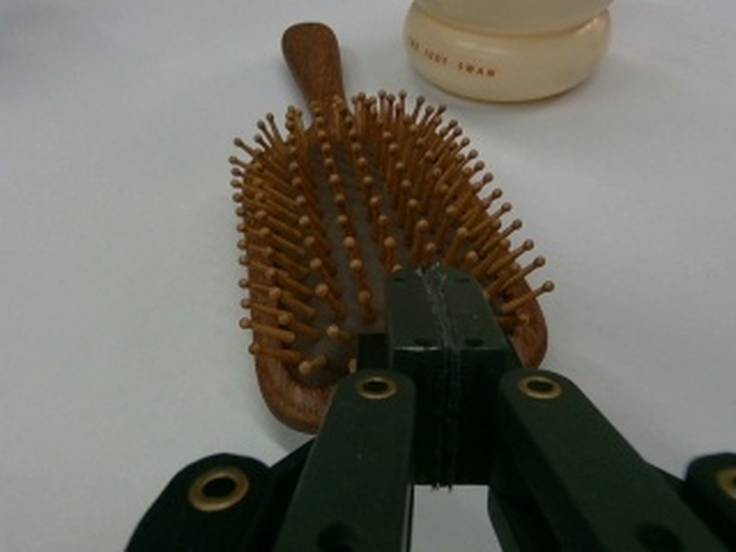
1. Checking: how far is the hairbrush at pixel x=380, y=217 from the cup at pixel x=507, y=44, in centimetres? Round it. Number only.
12
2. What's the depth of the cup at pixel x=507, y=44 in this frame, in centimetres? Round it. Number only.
22
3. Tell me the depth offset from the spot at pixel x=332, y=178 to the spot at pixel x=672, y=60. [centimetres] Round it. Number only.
8
